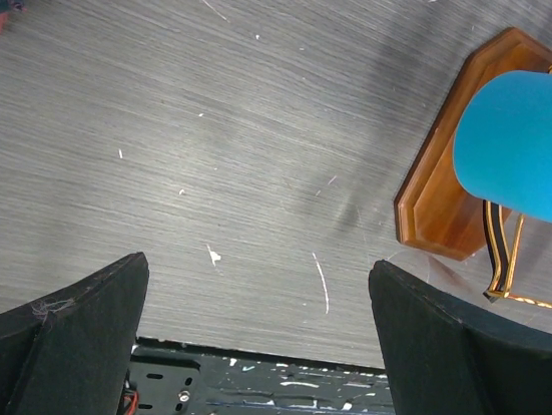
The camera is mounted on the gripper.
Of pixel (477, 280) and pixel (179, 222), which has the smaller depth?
pixel (179, 222)

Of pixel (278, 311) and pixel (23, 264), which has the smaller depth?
pixel (23, 264)

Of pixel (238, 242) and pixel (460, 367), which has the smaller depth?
pixel (460, 367)

